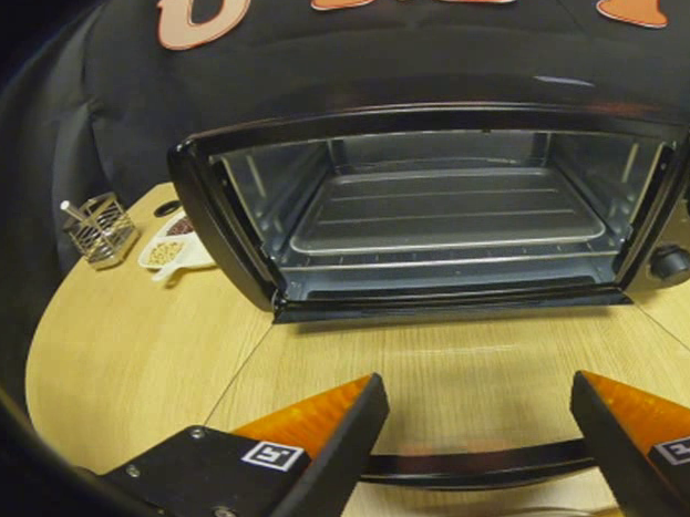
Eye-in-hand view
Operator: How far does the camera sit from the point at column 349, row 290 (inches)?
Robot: The camera is 9.3 inches from the point at column 349, row 290.
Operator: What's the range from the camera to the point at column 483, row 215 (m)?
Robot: Roughly 0.230 metres from the viewpoint.
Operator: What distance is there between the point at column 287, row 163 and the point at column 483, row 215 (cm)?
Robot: Best guess: 18.5 centimetres.
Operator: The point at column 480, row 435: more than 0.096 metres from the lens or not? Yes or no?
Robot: yes
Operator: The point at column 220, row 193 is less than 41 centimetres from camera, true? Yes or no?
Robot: yes
